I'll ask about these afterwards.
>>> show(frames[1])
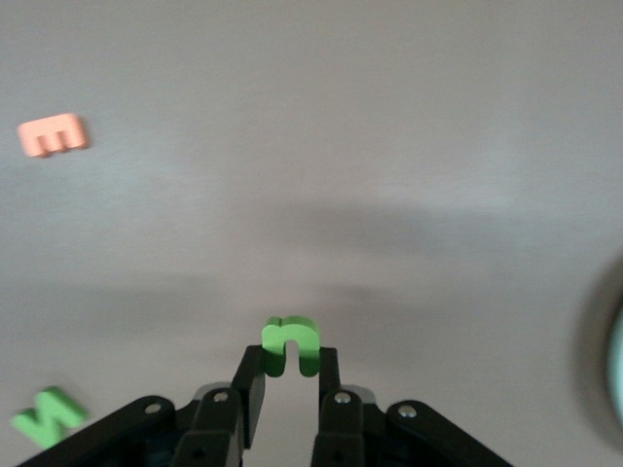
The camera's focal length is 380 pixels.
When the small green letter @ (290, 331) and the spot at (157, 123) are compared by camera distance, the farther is the spot at (157, 123).
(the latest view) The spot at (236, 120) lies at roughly 24.1 centimeters from the camera.
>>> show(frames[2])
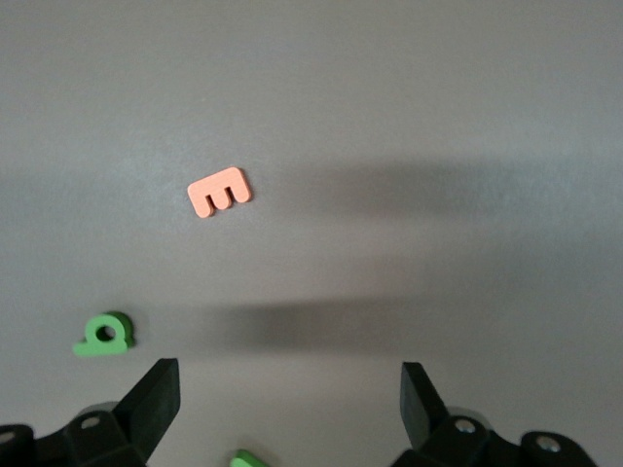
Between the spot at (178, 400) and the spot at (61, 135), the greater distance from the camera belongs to the spot at (61, 135).
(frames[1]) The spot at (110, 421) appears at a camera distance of 10.3 centimeters.
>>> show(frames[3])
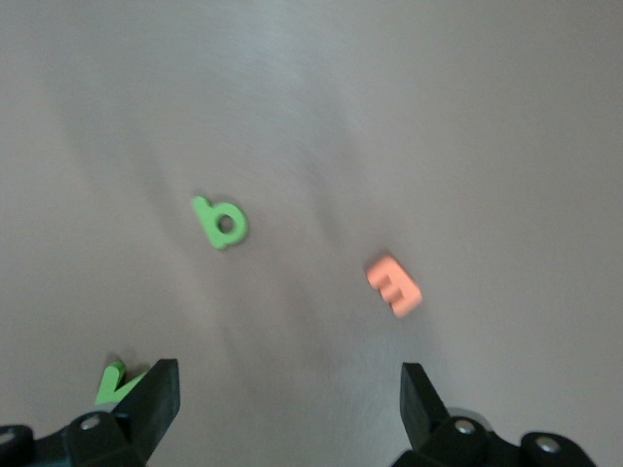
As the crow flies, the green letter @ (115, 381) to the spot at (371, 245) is 18.0 centimeters.
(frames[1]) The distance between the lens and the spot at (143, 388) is 25.2 centimeters.
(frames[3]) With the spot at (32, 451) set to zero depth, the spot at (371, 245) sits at 13.3 centimeters.
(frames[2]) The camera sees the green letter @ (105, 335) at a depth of 22.5 centimeters.
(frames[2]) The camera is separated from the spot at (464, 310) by 22.5 centimeters.
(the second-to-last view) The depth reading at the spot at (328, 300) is 22.4 centimeters.
